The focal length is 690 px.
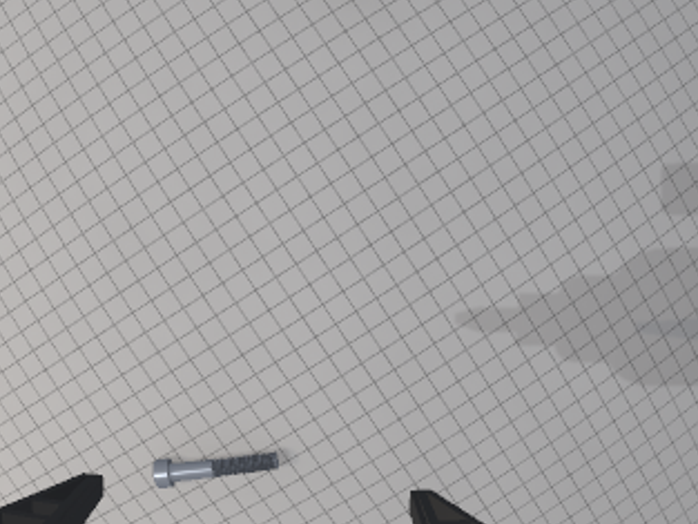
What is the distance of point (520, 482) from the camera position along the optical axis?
1.177 feet

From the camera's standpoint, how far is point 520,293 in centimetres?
34.9

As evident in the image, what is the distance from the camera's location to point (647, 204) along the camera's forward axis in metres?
0.35

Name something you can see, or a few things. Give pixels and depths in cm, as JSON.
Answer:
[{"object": "bolt", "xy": [210, 469], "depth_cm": 33.8}]

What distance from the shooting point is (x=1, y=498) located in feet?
1.14

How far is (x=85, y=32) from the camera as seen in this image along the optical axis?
0.33m

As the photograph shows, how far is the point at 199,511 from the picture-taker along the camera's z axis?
0.35 metres
